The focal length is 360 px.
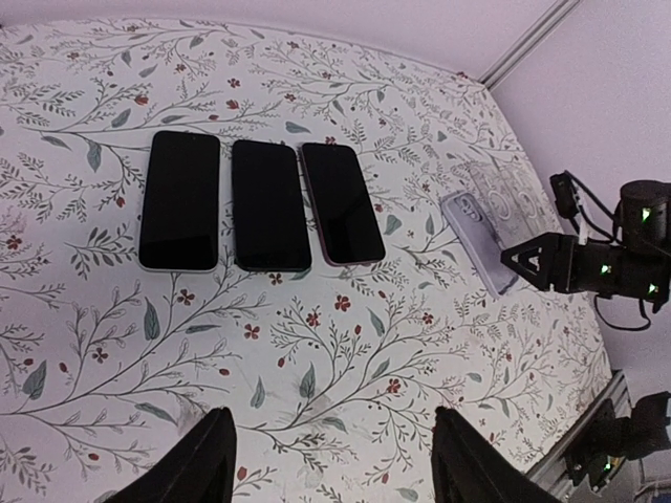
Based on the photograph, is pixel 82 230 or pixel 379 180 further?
pixel 379 180

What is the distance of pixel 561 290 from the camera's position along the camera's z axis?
13.19 inches

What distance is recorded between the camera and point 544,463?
36.6 cm

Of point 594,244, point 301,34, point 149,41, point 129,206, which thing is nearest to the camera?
point 129,206

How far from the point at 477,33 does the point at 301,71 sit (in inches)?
16.81

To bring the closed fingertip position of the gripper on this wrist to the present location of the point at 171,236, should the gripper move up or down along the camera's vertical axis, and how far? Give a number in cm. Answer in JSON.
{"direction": "up", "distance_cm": 6.1}

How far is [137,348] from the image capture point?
243 millimetres

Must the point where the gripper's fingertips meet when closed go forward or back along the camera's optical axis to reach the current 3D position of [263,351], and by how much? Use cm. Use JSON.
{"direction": "forward", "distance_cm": 19.4}

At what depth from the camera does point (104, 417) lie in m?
0.209

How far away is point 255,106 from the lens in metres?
0.395

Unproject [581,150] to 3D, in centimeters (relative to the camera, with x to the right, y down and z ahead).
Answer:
(51.8, -20.1, 60.3)

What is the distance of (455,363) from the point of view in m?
0.369

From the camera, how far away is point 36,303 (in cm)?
21.6

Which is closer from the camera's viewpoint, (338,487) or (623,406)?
(338,487)

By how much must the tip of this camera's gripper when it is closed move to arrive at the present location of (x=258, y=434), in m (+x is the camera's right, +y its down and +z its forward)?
(-0.060, 0.099, 0.163)

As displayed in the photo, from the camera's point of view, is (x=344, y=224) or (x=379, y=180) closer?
(x=344, y=224)

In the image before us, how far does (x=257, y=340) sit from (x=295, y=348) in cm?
3.4

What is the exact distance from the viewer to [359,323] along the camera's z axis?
0.338 m

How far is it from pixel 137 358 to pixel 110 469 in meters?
0.092

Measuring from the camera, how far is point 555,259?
1.146ft

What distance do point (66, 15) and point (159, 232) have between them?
1.263 feet

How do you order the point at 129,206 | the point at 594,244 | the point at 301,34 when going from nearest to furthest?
the point at 129,206 → the point at 594,244 → the point at 301,34

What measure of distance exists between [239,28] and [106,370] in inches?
18.57

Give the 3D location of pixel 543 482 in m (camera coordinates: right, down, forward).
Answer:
(0.286, 0.319, 0.352)

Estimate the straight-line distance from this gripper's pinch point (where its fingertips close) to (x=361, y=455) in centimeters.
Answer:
23.4

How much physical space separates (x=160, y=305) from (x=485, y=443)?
26.2 centimetres

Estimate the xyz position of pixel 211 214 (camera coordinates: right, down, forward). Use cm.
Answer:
(-10.9, -2.9, 30.8)
